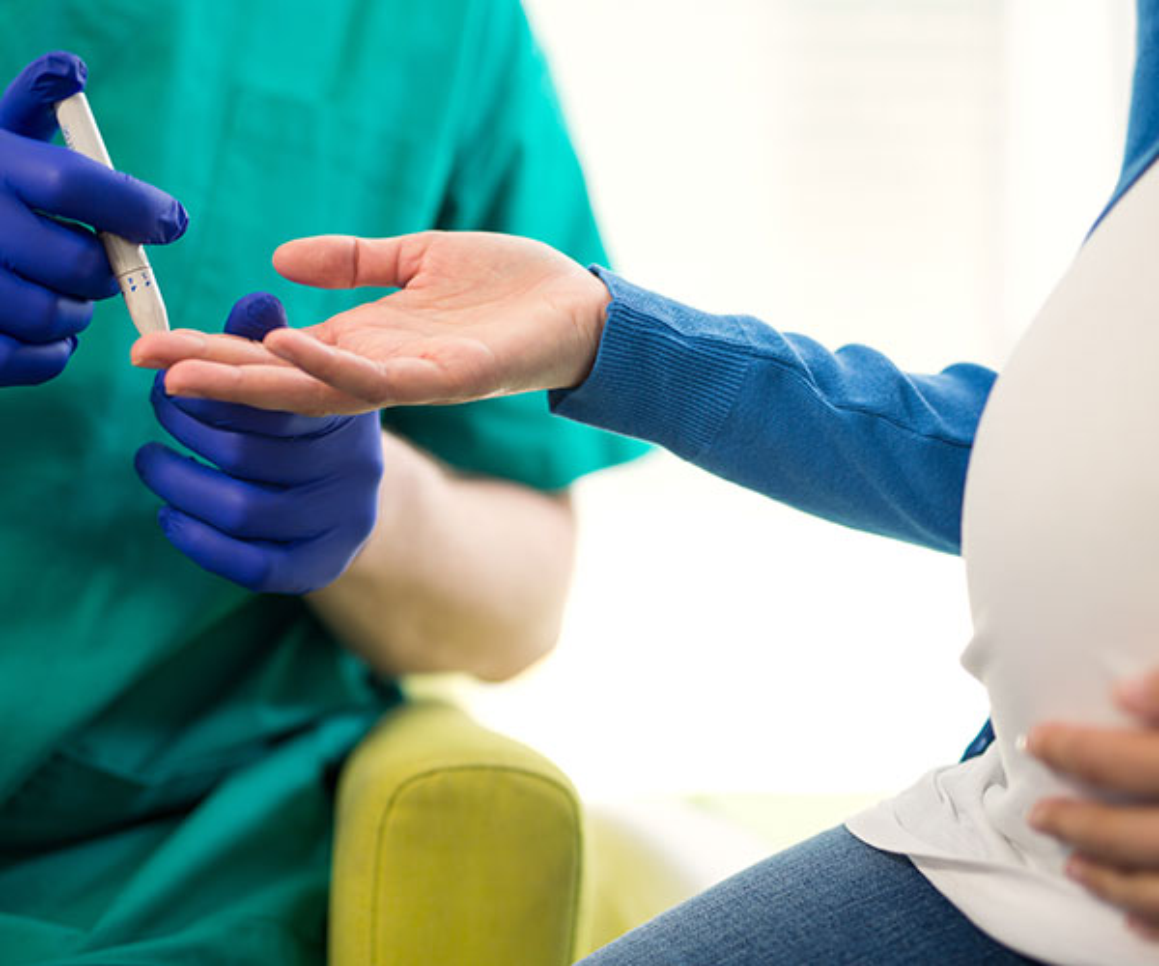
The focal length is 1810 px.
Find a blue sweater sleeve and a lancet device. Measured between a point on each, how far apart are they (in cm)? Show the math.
Blue sweater sleeve: pixel (787, 416), depth ≈ 69.4 cm
Lancet device: pixel (113, 244), depth ≈ 68.3 cm
Difference across the image ≈ 26.3 cm
Depth difference = 69.4 - 68.3 = 1.1 cm
Distance = sqrt(difference across the image^2 + depth difference^2) = sqrt(26.3^2 + 1.1^2) = 26.3 cm
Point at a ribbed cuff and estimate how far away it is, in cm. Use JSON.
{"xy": [657, 371], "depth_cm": 68.1}
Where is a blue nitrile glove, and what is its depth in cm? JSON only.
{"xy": [265, 482], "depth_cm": 72.9}
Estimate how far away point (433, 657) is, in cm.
89.0
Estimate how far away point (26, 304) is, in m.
0.672
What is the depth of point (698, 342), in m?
0.685
